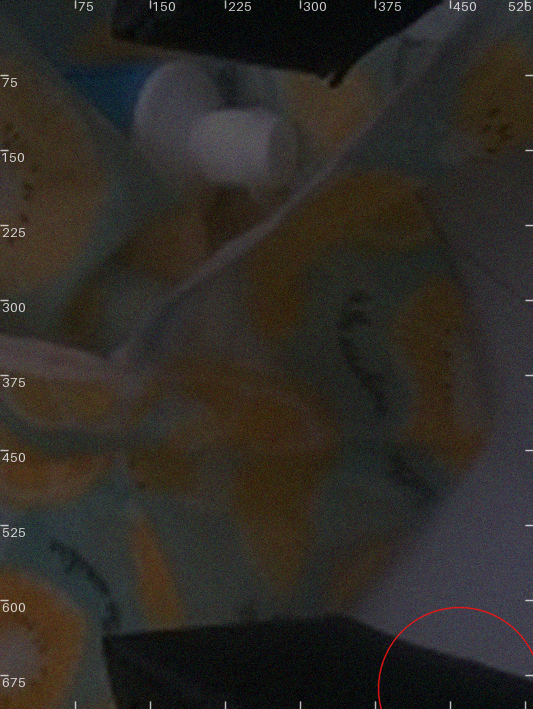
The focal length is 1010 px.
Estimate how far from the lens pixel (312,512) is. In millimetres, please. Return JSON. {"result_mm": 206}
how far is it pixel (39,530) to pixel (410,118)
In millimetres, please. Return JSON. {"result_mm": 130}
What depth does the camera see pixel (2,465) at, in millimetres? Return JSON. {"result_mm": 243}
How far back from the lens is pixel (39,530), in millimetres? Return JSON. {"result_mm": 235}
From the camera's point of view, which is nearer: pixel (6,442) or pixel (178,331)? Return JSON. {"result": "pixel (178,331)"}
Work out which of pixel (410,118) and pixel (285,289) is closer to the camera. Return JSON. {"result": "pixel (410,118)"}
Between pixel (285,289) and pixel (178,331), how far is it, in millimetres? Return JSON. {"result_mm": 24}
